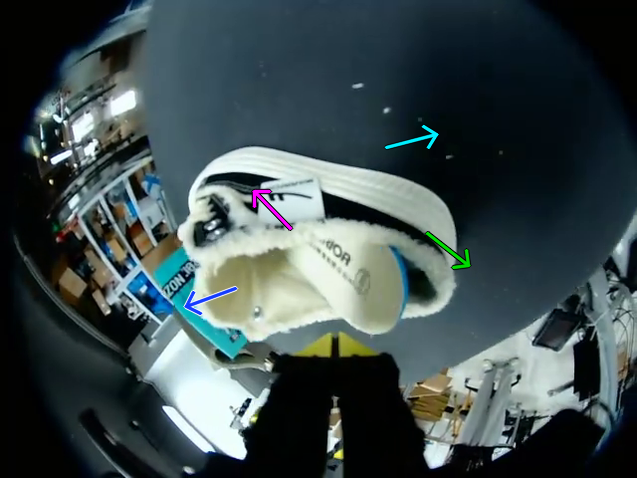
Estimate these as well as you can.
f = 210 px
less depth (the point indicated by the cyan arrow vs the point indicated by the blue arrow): the point indicated by the cyan arrow
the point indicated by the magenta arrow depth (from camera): 12.9 centimeters
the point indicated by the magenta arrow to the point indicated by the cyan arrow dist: 11.8 centimeters
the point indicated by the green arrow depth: 12.9 centimeters
